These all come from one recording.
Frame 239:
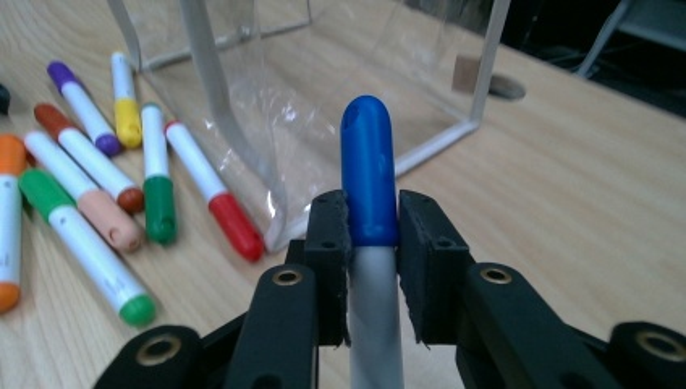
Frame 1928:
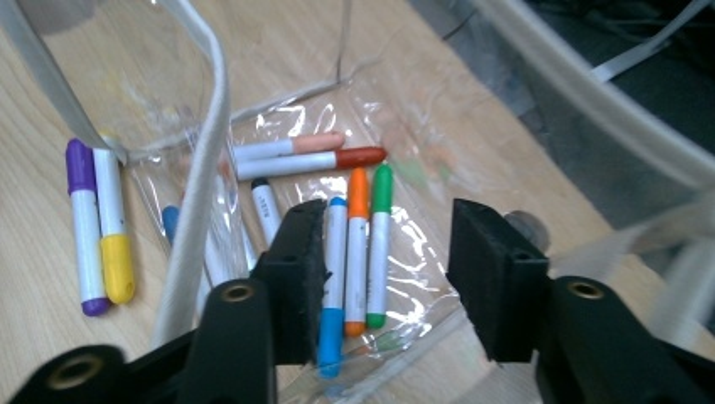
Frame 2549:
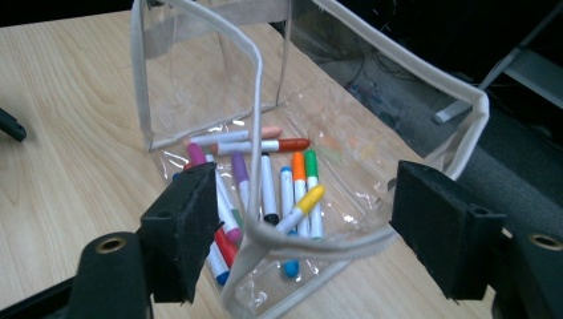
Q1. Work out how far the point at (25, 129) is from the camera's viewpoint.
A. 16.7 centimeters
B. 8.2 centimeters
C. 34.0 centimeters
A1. C

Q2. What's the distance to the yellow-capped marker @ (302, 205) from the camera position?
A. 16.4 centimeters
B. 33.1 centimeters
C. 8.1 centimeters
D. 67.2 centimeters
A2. B

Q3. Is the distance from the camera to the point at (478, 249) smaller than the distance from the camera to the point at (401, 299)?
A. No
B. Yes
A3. B

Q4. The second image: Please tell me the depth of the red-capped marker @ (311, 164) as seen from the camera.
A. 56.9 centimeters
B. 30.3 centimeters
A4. B

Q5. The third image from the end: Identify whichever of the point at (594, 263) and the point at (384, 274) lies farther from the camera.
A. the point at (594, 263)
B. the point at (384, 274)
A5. A

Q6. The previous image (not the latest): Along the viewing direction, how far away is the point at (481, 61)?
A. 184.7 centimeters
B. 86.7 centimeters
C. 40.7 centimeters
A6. C

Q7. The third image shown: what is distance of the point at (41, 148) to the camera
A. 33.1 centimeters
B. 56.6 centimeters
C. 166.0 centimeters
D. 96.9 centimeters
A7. A

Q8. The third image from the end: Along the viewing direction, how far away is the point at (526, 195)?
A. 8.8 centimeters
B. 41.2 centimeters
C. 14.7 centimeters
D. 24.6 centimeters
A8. D

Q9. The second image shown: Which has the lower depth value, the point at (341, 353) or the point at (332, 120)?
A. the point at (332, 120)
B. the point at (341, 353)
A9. B

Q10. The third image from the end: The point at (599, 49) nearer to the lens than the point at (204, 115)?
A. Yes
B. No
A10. B

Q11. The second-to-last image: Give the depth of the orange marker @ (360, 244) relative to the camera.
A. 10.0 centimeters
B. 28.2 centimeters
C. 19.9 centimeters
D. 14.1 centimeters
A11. B

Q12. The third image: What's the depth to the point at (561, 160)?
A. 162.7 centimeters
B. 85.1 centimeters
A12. A

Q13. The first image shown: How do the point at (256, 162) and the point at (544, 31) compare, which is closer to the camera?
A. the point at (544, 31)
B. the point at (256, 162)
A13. B

